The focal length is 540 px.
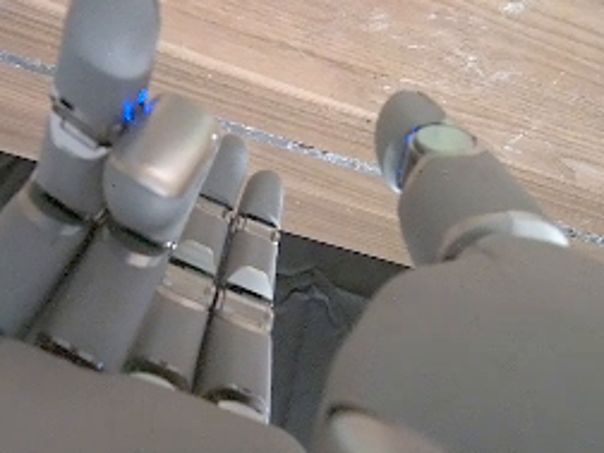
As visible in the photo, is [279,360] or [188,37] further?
[279,360]

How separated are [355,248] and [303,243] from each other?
0.063 m

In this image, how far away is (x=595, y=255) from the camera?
54.3cm

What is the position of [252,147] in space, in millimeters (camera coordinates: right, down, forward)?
(-41, -56, 417)

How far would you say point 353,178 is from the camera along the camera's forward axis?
1.477 ft

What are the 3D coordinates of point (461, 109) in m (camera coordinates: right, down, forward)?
(0.084, -0.059, 0.320)

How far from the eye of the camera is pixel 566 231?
1.600 ft

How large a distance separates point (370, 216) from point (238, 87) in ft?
0.801

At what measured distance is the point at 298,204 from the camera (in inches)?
21.59

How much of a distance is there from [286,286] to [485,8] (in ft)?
1.498

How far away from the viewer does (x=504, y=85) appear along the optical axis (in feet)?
0.956

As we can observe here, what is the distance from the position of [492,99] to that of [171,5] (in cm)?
17.2

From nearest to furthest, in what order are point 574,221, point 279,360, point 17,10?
1. point 17,10
2. point 574,221
3. point 279,360

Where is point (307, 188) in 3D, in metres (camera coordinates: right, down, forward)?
(0.002, -0.031, 0.492)

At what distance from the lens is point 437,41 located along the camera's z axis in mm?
263

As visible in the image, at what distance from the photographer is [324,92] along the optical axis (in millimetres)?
322

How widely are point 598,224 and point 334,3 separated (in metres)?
0.313

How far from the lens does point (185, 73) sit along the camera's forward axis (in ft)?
1.051

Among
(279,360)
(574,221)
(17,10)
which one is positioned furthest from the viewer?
(279,360)

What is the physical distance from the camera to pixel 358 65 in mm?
290

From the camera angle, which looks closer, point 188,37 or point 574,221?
point 188,37

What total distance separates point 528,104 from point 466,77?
40mm
